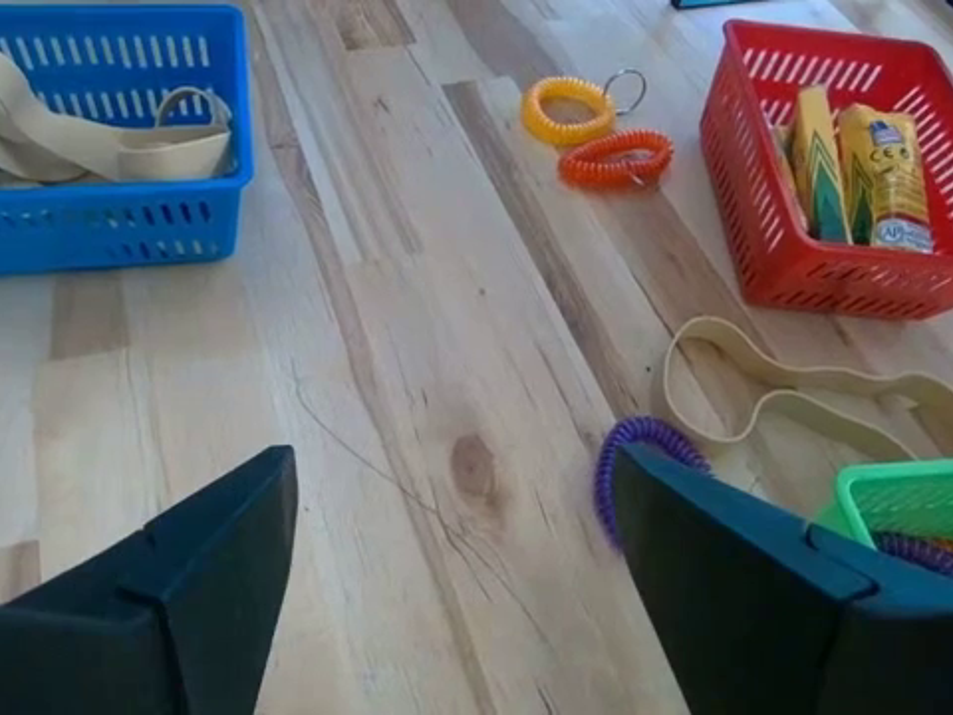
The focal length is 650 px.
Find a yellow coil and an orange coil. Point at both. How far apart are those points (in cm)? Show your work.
Yellow coil: pixel (558, 88), depth ≈ 36.6 cm
Orange coil: pixel (588, 169), depth ≈ 32.9 cm
Gap across the image ≈ 5.8 cm
Depth gap = 36.6 - 32.9 = 3.7 cm
Distance = √(gap across the image² + depth gap²) = √(5.8² + 3.7²) = 6.9 cm
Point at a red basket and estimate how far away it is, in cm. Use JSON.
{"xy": [801, 275], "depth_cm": 27.3}
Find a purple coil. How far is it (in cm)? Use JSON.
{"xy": [638, 429], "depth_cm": 25.6}
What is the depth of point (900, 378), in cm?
27.9
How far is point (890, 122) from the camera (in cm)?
29.8
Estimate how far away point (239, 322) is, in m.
0.27
